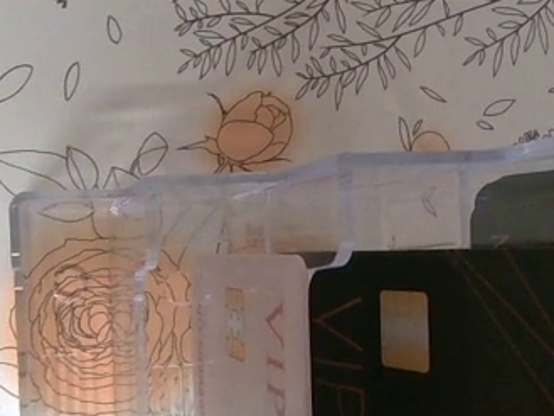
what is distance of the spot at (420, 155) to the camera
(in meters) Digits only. 0.164
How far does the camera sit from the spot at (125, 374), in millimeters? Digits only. 149
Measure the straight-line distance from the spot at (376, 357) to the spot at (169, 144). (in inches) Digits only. 3.2
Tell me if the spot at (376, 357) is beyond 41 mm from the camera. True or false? True
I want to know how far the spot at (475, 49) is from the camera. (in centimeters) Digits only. 16.9
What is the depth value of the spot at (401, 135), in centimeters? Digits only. 16.5
